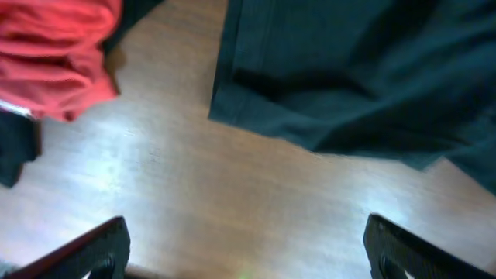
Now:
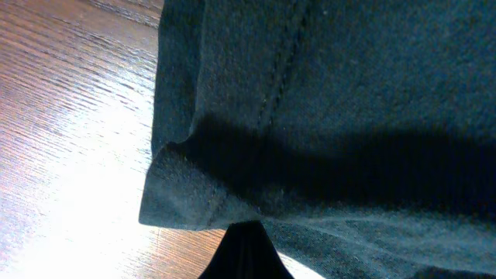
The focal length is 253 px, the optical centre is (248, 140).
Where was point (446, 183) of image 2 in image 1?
[325, 87]
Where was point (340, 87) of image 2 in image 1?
[284, 55]
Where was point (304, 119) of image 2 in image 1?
[273, 69]
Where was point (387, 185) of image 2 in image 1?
[306, 91]
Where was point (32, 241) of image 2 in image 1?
[124, 168]
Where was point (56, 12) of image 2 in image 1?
[177, 35]
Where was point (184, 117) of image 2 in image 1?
[226, 73]
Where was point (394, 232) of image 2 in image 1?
[313, 113]
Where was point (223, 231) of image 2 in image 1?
[241, 133]
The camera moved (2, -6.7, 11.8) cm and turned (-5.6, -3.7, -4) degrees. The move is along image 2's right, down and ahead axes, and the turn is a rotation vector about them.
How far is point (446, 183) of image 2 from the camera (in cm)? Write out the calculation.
Same point in image 1: (325, 87)
Lens distortion: small
Corrected for the turn = (325, 87) rotated by (5.6, 3.7, 4) degrees = (350, 65)
Shift in y = 65 − 183 = -118 px
Pixels from centre = 65 − 140 = -75 px
Depth = (focal length × move down − pixels from centre × move ahead) / shift = (253 × (-6.7) − (-75) × 11.8) / (-118) = (-1695.1 − (-885)) / (-118) = -810.1 / (-118) = 6.9 cm
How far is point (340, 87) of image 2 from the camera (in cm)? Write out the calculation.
Same point in image 1: (284, 55)
Lens distortion: small
Corrected for the turn = (284, 55) rotated by (5.6, 3.7, 4) degrees = (310, 29)
Shift in y = 29 − 87 = -58 px
Pixels from centre = 29 − 140 = -111 px
Depth = (focal length × move down − pixels from centre × move ahead) / shift = (253 × (-6.7) − (-111) × 11.8) / (-58) = (-1695.1 − (-1309.8)) / (-58) = -385.3 / (-58) = 6.6 cm
